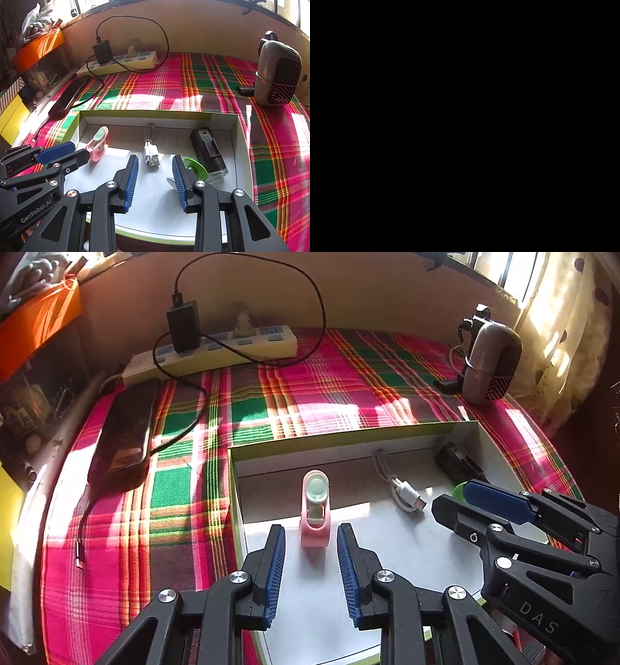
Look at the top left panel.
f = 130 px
closest between the point at (x=42, y=133) and the point at (x=118, y=117): point at (x=118, y=117)
closer to viewer the point at (x=229, y=209) vs the point at (x=258, y=78): point at (x=229, y=209)
the pale green disc at (x=100, y=133) depth from viewpoint (cm): 17
